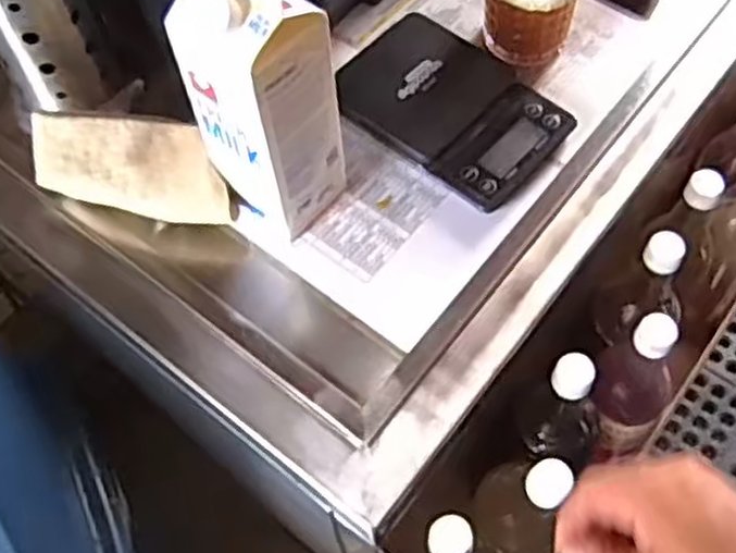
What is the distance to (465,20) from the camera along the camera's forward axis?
774 millimetres

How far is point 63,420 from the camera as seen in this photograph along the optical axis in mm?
847

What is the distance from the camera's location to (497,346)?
61.0 cm

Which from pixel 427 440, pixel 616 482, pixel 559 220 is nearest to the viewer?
pixel 616 482

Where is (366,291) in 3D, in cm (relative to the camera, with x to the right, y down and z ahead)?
(0.1, 1.0, 64.1)

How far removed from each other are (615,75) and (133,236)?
0.439m

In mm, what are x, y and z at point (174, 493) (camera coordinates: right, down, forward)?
(-277, 311, 1274)

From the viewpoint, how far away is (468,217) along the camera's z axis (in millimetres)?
664

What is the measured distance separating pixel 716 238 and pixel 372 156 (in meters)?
0.376

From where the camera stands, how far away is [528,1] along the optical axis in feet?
2.234

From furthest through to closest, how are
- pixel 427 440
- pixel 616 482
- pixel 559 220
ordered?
pixel 559 220 > pixel 427 440 > pixel 616 482

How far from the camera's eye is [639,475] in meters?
0.464

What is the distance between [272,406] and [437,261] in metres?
0.165

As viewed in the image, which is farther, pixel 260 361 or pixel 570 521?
pixel 260 361

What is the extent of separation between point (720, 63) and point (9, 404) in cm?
72.9

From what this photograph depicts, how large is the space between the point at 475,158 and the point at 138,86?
302mm

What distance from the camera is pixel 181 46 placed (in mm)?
530

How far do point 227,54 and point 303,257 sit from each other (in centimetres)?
19.1

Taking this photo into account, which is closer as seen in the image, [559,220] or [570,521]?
[570,521]

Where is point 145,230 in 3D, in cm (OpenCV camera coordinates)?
(-17.5, -3.8, 68.1)

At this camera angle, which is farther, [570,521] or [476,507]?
[476,507]

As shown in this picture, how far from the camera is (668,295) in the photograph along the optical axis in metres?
0.757

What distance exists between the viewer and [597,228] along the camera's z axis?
658 millimetres
